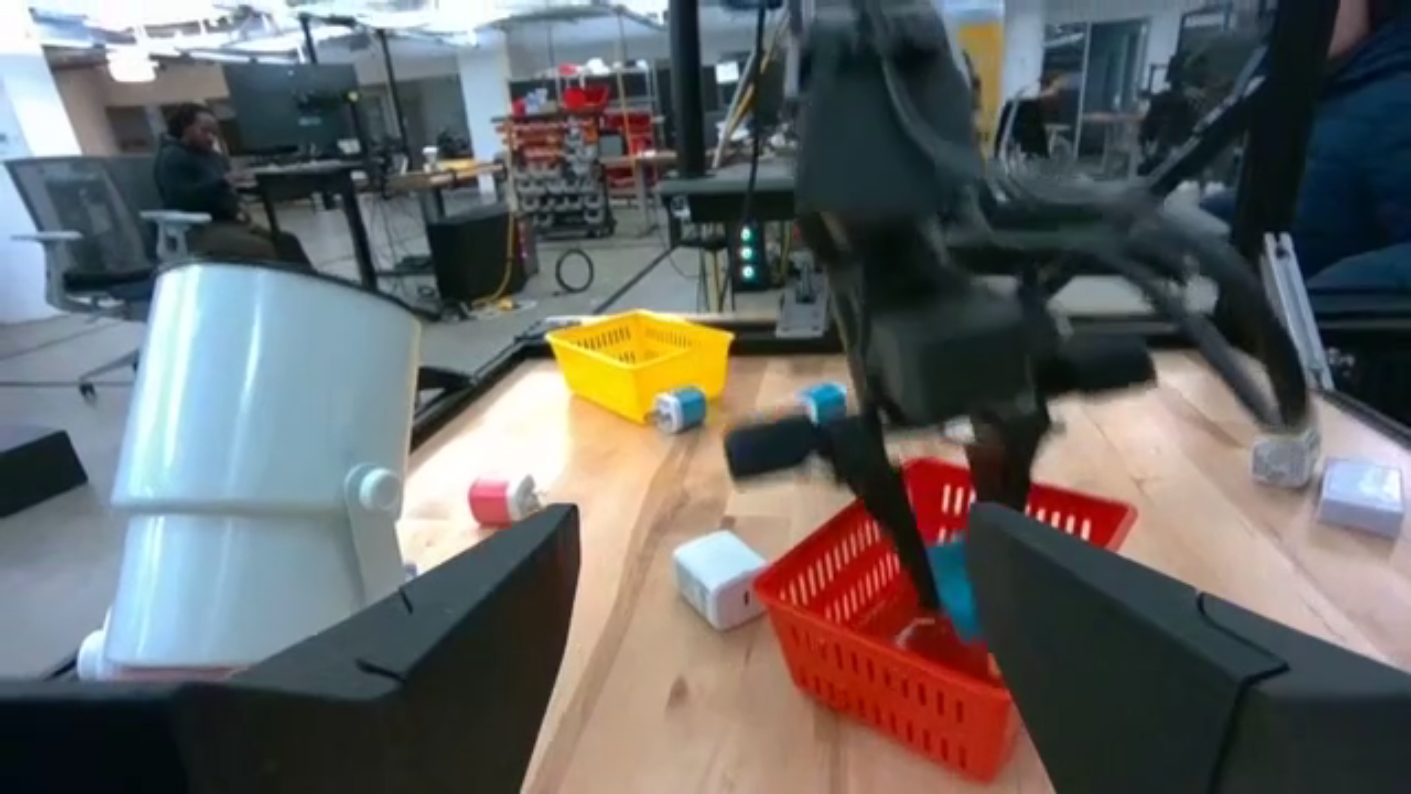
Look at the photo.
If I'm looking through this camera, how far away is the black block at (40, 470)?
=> 247.9 cm
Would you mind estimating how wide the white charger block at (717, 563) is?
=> 4.3 cm
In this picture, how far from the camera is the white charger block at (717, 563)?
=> 36.5 cm
